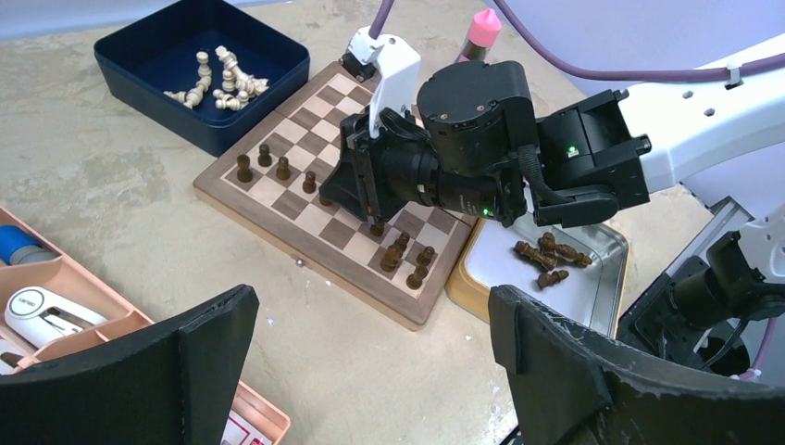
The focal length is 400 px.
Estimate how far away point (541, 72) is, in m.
0.76
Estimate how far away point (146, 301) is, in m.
0.37
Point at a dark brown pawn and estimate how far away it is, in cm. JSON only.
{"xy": [243, 161], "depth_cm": 41.3}
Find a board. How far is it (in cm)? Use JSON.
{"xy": [315, 231], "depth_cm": 42.9}
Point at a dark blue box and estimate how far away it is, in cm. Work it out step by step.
Pixel: (145, 55)
Edges: (130, 24), (273, 110)
Size in the image = sqrt((273 - 130)^2 + (110 - 24)^2) = 167 px
True size ≈ 19.2 cm
Distance from the camera = focal length * true size / size in the image = 400 * 19.2 / 167 = 46.0 cm
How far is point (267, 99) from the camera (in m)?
0.48
